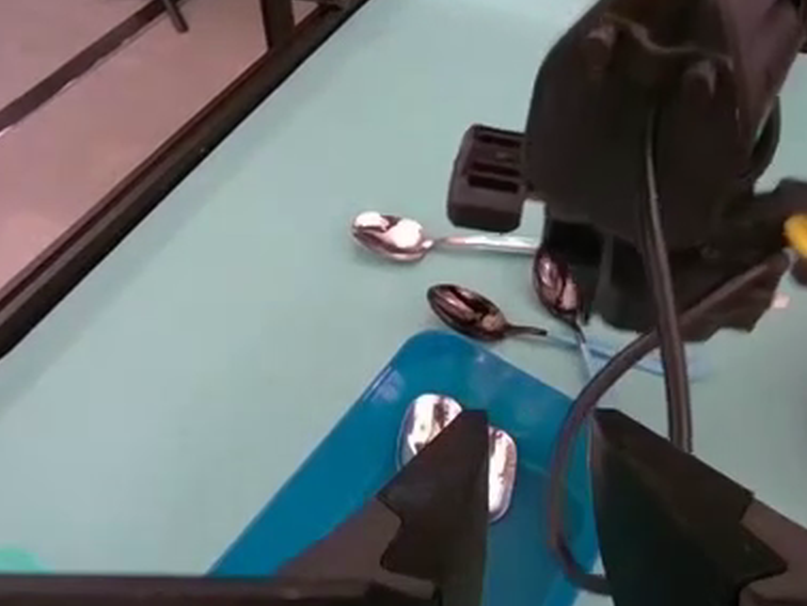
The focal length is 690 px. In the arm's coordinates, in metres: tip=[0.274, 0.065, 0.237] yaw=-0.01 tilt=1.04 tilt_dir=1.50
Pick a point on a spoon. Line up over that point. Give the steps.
Spoon: at (391, 235)
Where the gripper would land: below the image
Error right in the image ≈ -0.042 m
Error up in the image ≈ 0.278 m
Image right, in the arm's axes = (cos(yaw), sin(yaw)) = (cos(-0.01), sin(-0.01)) = (1.000, -0.010)
Image up, in the arm's axes = (-sin(yaw), cos(yaw)) = (0.010, 1.000)
Move = error right × image right + error up × image up = -0.042 × (1.000, -0.010) + 0.278 × (0.010, 1.000) = (-0.039, 0.278) m
Goal = tip + move = (0.274, 0.065) + (-0.039, 0.278) = (0.235, 0.343) m
Distance to move = √((-0.039)² + 0.278²) = 0.281 m
Lined up before the move (within 0.02 m)? 0.281 ≥ 0.02, so no
